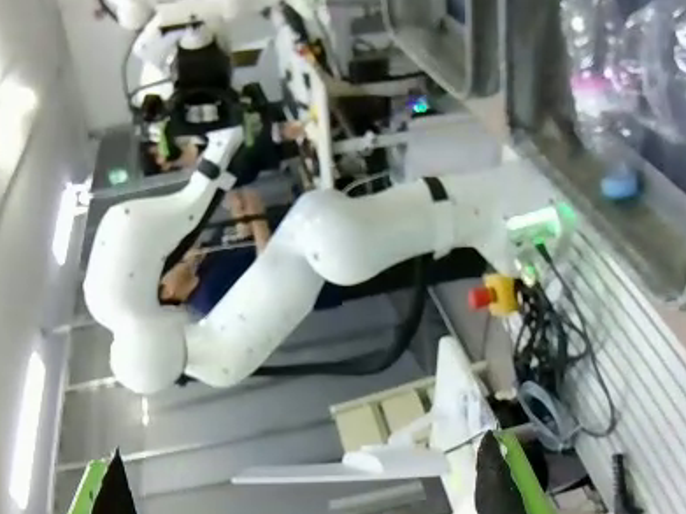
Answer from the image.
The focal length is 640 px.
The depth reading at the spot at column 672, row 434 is 28.8 inches.
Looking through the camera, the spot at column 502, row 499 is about 4.8 inches away.
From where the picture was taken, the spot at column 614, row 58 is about 17.3 inches away.
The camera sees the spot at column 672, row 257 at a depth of 17.7 inches.
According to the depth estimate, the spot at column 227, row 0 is 89.9 inches from the camera.
